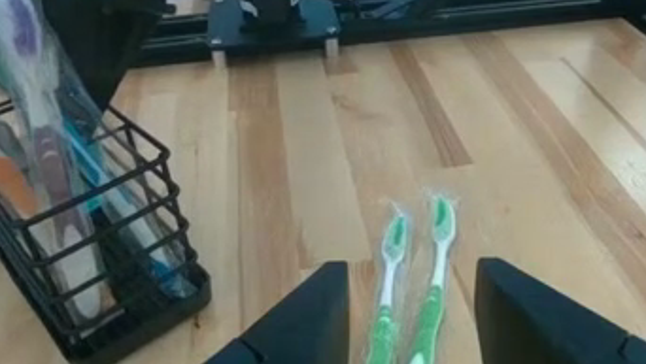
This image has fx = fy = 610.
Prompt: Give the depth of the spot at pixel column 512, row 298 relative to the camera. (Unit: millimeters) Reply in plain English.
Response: Measured from the camera, the spot at pixel column 512, row 298 is 87 mm away.

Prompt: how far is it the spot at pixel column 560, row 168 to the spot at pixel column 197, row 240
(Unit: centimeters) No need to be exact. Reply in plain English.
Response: The direct distance between the spot at pixel column 560, row 168 and the spot at pixel column 197, row 240 works out to 25 cm.

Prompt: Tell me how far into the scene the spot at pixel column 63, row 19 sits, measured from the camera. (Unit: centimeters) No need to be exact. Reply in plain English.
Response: The spot at pixel column 63, row 19 appears at a camera distance of 27 cm.

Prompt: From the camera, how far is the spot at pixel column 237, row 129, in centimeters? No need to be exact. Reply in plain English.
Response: The distance between the lens and the spot at pixel column 237, row 129 is 49 cm.

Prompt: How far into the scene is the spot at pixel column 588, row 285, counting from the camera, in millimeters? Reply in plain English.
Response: From the viewpoint of this photo, the spot at pixel column 588, row 285 is 333 mm away.

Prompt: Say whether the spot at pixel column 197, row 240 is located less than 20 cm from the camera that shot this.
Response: no

